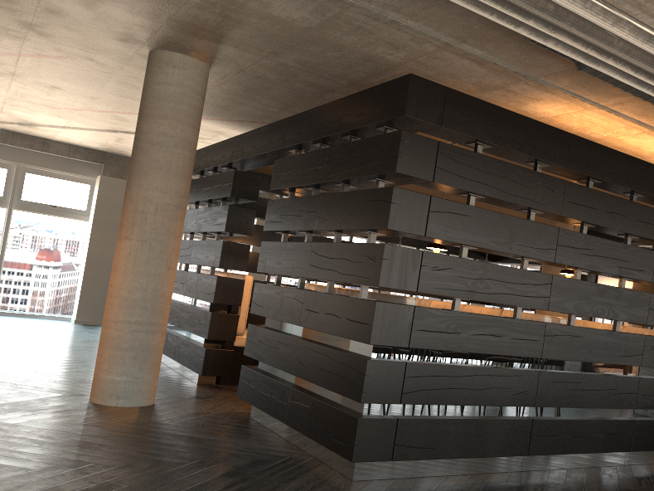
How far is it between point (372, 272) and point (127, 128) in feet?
24.3

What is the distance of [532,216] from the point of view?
5312 millimetres

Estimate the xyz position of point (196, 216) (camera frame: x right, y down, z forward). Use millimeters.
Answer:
(-1478, -344, 9180)

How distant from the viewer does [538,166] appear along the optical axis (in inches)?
210

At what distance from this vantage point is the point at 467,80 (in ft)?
18.7

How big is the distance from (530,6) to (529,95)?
263 cm

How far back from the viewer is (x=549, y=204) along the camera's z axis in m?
5.22

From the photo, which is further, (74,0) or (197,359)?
(197,359)

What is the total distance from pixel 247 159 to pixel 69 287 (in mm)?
7732

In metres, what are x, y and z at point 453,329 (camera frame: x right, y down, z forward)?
(0.88, 0.60, 4.88)

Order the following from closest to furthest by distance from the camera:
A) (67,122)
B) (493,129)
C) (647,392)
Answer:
(493,129), (647,392), (67,122)

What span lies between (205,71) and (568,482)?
4.84m

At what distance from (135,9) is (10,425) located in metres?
3.11

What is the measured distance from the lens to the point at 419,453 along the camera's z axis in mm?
4786

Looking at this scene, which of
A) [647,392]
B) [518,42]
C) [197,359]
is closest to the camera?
[518,42]

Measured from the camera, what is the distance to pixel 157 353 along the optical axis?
22.3 feet

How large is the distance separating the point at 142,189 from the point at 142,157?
11.2 inches

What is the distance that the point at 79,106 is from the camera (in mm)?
10225

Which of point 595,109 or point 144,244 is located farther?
point 144,244

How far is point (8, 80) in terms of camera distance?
9.46 m

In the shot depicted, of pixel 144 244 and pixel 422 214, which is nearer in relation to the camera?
pixel 422 214

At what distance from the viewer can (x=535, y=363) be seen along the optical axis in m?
5.26

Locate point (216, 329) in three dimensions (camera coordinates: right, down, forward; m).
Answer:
(-1.11, 0.91, 8.01)
